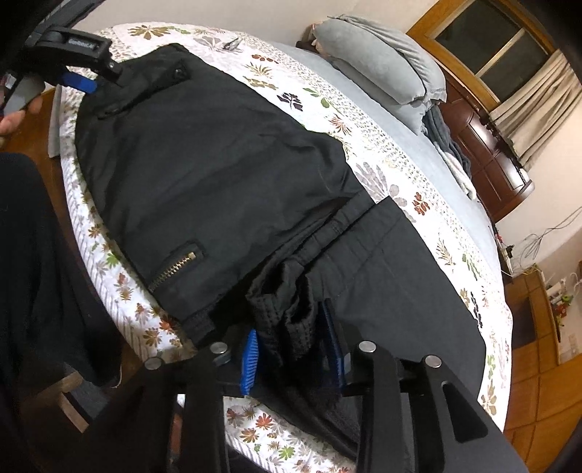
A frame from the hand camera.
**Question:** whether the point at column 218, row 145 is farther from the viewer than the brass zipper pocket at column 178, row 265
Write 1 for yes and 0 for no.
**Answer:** 1

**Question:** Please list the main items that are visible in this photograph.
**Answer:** Dark garment, floral bedding, pillows, curtain, window, wooden furniture, gripper jaws

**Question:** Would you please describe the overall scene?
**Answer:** A dark garment lies across a bed covered in white fabric with a floral and leaf print, and its middle is bunched up in front of a pair of black gripper jaws. Another black device with blue parts reaches in from the upper left, with part of a hand visible beside it. Grey pillows, wooden furniture and a curtained window appear in the background.

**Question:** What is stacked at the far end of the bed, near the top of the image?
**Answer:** Grey pillows

